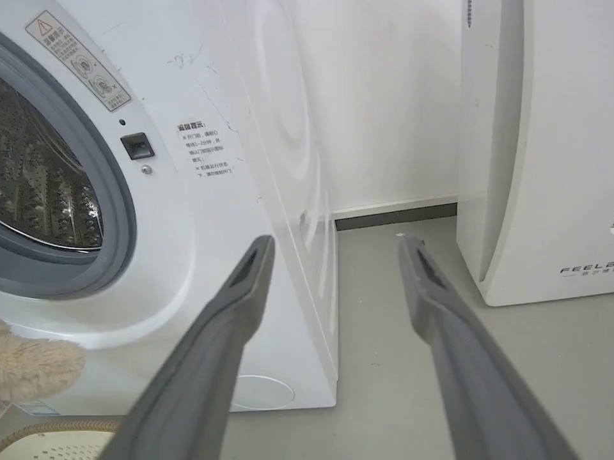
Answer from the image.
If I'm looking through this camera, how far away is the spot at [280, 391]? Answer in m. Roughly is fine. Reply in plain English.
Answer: Relative to the camera, the spot at [280, 391] sits at a depth of 0.48 m.
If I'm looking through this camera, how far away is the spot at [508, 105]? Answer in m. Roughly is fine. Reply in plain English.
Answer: Relative to the camera, the spot at [508, 105] sits at a depth of 0.40 m.
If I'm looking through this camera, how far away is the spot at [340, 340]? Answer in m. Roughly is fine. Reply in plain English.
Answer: Relative to the camera, the spot at [340, 340] sits at a depth of 0.64 m.
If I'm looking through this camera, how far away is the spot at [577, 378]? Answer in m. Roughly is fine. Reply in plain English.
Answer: Relative to the camera, the spot at [577, 378] sits at a depth of 0.46 m.
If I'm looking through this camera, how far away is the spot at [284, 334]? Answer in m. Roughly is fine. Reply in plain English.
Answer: Relative to the camera, the spot at [284, 334] sits at a depth of 0.40 m.
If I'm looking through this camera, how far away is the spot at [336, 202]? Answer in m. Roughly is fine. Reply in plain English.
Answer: Relative to the camera, the spot at [336, 202] sits at a depth of 0.89 m.
